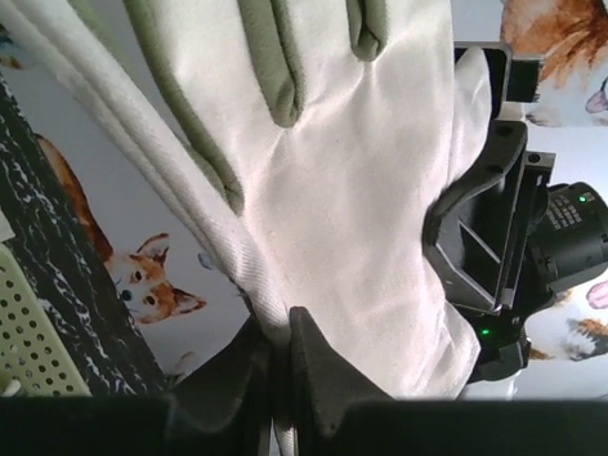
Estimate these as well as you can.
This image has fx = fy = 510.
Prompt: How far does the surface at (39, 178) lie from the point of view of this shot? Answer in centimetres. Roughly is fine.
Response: About 71 cm.

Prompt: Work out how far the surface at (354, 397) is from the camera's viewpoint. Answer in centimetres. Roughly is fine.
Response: About 8 cm.

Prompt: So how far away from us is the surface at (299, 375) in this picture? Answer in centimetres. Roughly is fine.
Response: About 9 cm.

